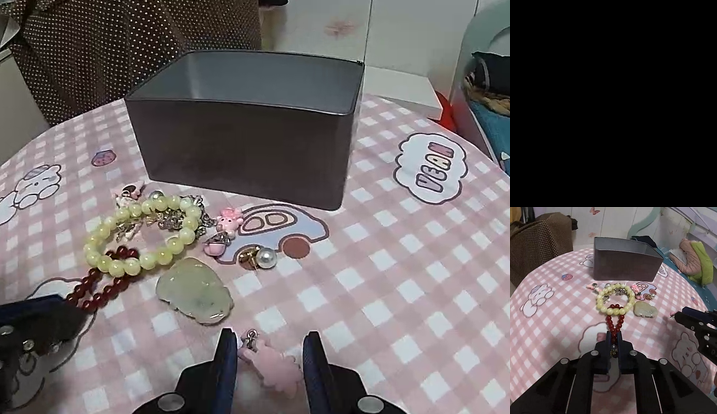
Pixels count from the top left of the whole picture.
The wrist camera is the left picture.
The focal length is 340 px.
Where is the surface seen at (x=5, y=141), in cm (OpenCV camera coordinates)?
(-65.4, -19.9, 70.7)

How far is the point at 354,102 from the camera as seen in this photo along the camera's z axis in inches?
6.76

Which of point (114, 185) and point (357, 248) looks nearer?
point (357, 248)

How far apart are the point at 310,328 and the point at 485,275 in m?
0.113

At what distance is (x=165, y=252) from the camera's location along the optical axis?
0.181 meters

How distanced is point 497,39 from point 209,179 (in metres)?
1.346

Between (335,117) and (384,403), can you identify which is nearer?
(384,403)

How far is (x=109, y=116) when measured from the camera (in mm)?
338

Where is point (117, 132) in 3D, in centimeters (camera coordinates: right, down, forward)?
(-13.4, -7.5, 30.7)

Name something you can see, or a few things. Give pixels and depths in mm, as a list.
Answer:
- pink charm [277,366]: 139 mm

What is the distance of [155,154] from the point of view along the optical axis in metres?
0.227

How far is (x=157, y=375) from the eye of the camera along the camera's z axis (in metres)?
0.140

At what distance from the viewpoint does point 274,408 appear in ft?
0.414

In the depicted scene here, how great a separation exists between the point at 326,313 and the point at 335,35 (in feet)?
4.259

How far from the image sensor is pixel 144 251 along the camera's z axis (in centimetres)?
19.7

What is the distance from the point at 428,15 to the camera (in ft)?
3.304

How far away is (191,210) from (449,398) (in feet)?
0.577

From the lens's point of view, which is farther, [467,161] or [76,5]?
[76,5]
